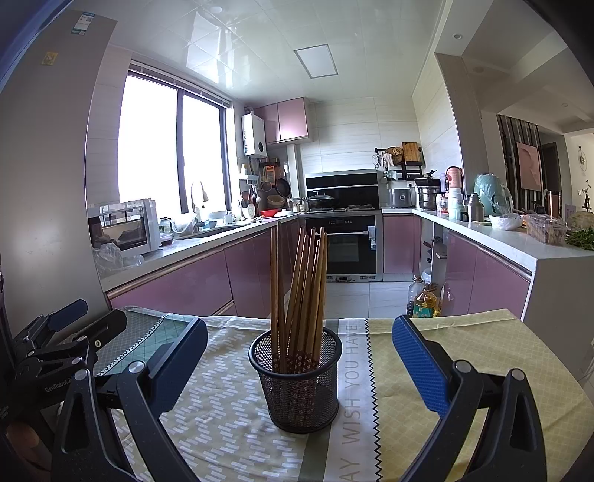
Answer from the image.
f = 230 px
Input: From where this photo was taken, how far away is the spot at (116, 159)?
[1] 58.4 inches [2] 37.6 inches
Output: 2
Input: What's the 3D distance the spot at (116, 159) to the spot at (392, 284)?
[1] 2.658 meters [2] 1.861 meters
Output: 1
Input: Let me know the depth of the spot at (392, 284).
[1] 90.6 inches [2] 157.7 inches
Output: 1
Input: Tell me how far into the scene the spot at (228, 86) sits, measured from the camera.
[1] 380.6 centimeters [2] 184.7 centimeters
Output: 2
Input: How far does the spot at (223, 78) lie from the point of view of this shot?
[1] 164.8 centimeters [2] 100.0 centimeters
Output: 1
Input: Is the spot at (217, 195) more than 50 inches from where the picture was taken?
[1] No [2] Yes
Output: 2
